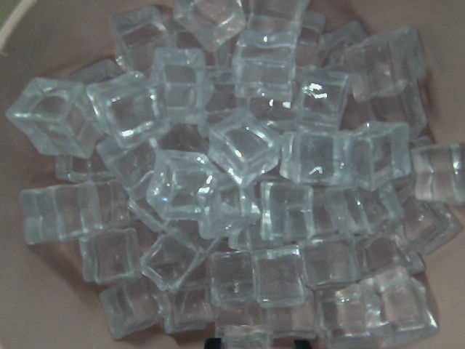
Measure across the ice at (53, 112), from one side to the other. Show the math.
True size ≈ 3.3 cm
Edges: (50, 154), (57, 80)
Size in the image = sqrt((57 - 50)^2 + (154 - 80)^2) = 74 px
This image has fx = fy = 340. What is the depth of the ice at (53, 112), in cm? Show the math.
Distance from the camera = focal length * true size / size in the image = 340 * 3.3 / 74 = 15.2 cm
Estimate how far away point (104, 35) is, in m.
0.146
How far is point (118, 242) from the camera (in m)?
0.159
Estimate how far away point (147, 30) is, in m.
0.147
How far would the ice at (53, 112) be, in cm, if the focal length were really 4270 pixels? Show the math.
Distance from the camera = focal length * true size / size in the image = 4270 * 3.3 / 74 = 190.4 cm
